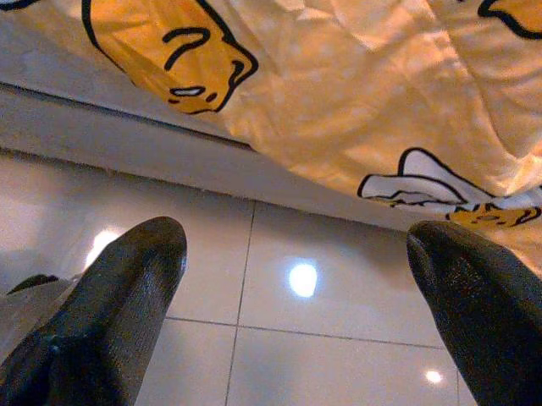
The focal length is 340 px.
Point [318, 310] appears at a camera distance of 71 cm.
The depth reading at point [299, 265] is 72 cm.
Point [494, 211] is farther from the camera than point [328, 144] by 13 cm.
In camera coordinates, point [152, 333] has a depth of 8 cm.
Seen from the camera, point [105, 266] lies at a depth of 7 cm.
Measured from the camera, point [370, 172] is 40 cm away.
